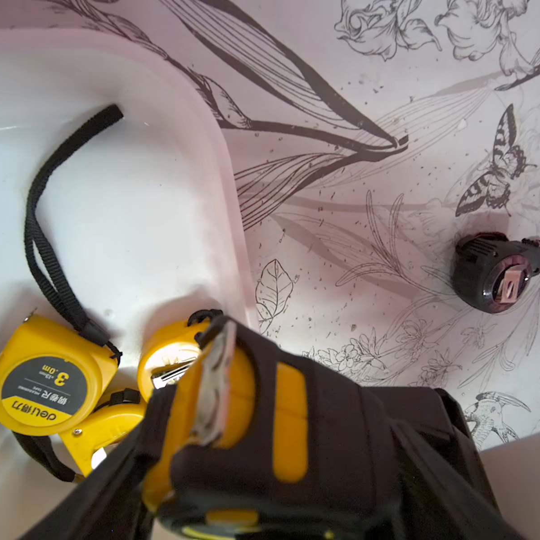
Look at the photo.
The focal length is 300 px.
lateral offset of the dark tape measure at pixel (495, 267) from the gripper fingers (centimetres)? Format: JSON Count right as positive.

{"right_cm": 17.3}

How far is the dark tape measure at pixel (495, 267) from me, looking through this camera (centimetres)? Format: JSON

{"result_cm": 24.2}

